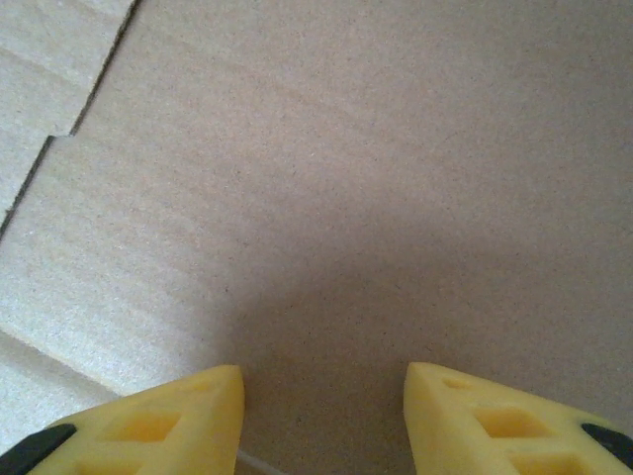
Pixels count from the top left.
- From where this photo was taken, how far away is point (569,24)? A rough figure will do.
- Looks like 10cm.
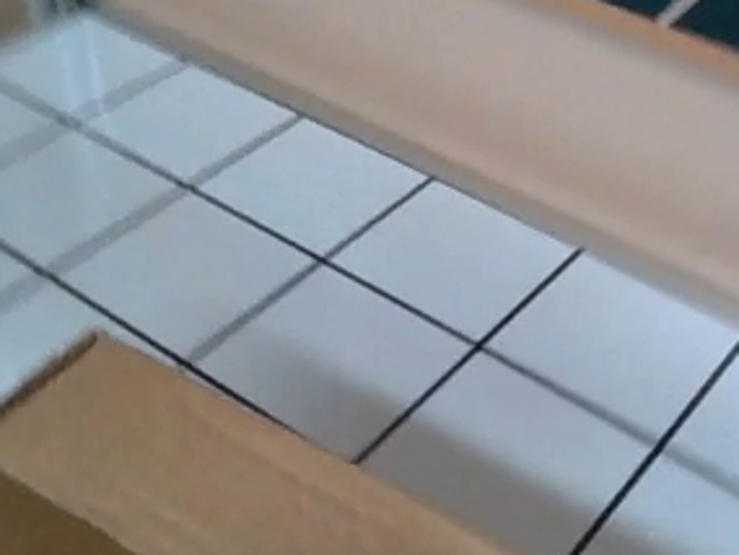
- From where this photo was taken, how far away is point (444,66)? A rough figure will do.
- Looks like 61cm.
